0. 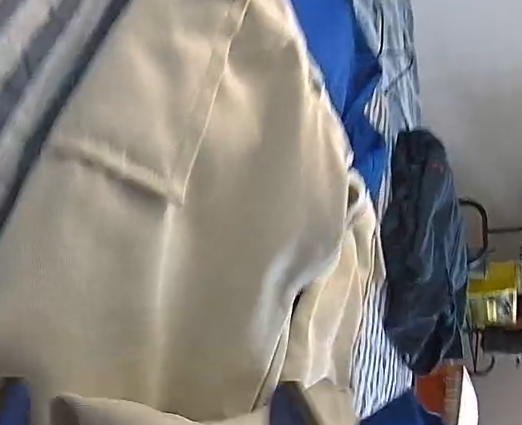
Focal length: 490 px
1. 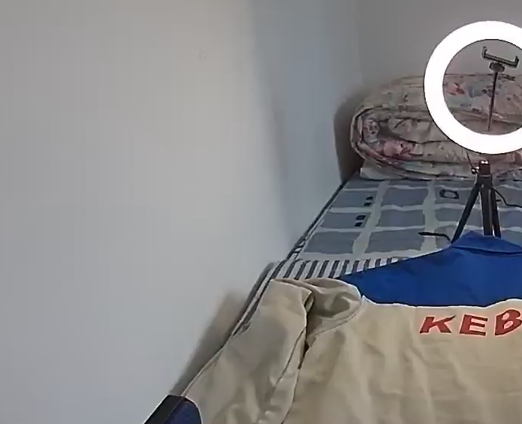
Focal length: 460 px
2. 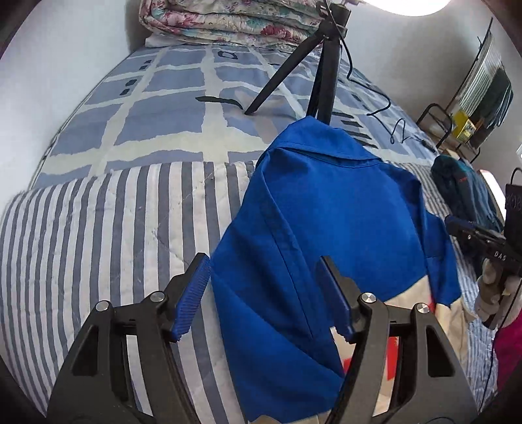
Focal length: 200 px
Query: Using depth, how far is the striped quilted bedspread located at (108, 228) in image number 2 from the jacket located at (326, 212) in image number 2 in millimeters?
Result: 184 mm
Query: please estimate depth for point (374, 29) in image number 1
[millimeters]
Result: 1839 mm
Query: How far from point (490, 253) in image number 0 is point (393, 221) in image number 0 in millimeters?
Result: 2049 mm
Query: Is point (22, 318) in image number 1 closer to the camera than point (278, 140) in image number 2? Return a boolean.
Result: false
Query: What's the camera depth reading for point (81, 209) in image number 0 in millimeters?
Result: 151 mm
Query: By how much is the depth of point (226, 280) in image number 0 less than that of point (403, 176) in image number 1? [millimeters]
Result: 1264 mm
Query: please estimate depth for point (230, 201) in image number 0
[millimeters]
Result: 214 mm
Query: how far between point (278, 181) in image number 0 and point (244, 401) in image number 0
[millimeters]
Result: 102 mm
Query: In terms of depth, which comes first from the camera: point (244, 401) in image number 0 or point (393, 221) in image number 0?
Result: point (244, 401) in image number 0
